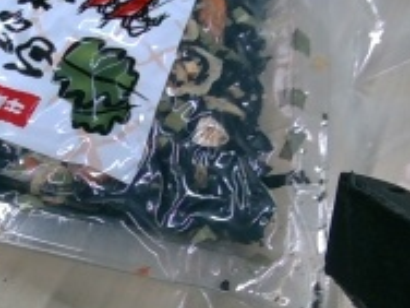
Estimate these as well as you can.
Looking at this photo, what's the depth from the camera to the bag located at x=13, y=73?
Somewhere near 0.141 m.

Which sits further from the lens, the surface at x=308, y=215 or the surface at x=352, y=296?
It's the surface at x=308, y=215.

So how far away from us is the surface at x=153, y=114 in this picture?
Roughly 0.144 m from the viewpoint.

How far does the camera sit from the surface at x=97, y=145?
About 0.135 m from the camera.

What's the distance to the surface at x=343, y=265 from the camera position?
0.100 m, roughly.

